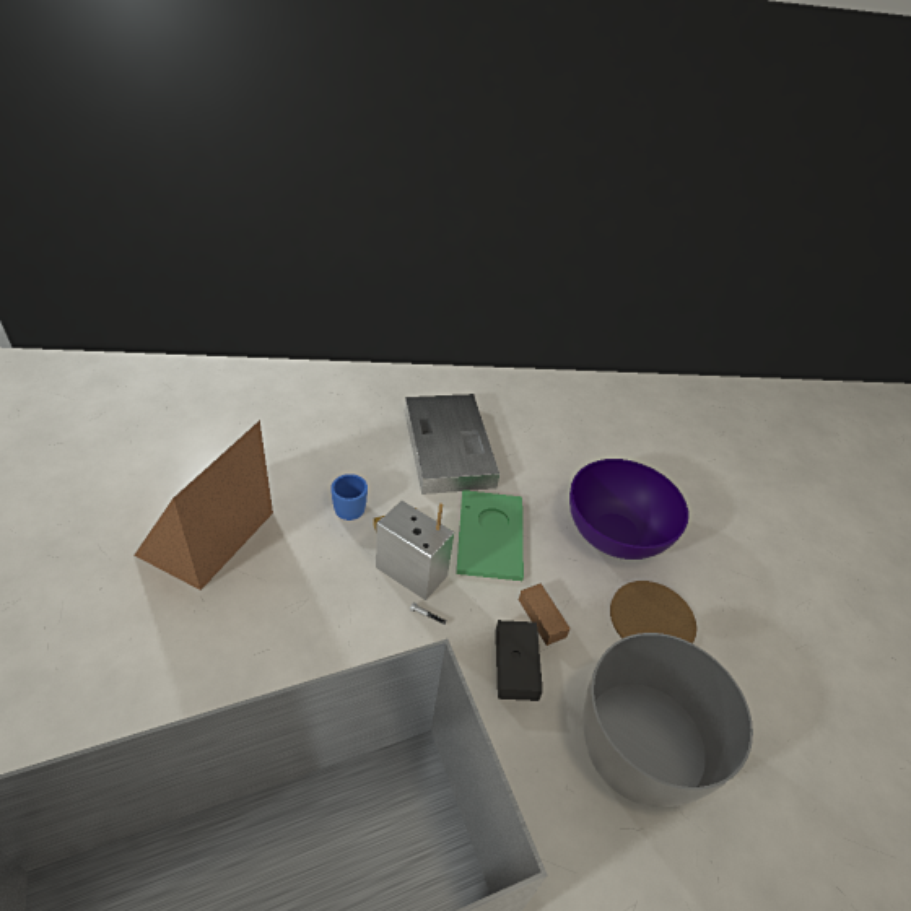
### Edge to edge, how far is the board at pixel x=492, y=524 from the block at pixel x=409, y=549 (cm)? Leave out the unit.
1.0

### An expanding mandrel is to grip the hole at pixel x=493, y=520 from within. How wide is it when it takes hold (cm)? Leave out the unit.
3.8

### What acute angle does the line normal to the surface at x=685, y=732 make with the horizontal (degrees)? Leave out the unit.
90

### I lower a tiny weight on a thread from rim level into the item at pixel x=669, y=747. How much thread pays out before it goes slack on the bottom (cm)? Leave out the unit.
7.5

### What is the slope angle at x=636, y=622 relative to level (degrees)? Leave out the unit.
0

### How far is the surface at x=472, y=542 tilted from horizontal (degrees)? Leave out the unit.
0

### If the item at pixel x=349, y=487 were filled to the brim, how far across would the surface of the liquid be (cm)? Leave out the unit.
3.6

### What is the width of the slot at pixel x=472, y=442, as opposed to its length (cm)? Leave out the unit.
2.4

